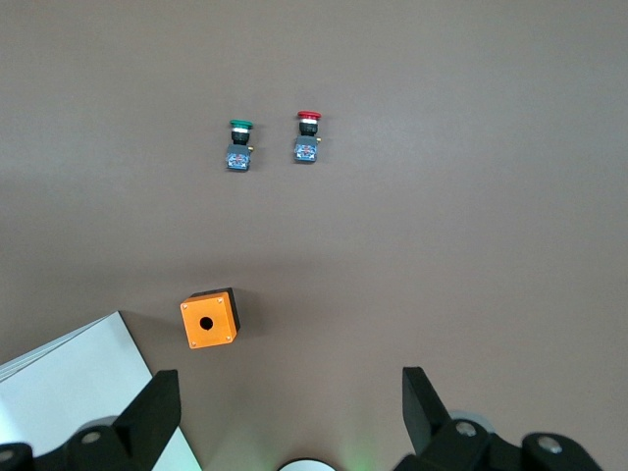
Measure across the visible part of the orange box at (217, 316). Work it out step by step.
Real size ≈ 8.4 cm
Opposite edges: (185, 324), (236, 312)
Apparent size = √((236 − 185)² + (324 − 312)²) = 52 px
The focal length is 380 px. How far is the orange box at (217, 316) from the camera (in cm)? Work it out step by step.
Depth = focal length × real size ÷ apparent size = 380 × 8.4 ÷ 52 = 61.4 cm
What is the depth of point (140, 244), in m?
0.663
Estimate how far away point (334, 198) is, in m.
0.645
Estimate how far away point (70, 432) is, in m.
0.465
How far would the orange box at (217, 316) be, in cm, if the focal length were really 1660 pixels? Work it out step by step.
Depth = focal length × real size ÷ apparent size = 1660 × 8.4 ÷ 52 = 268.2 cm
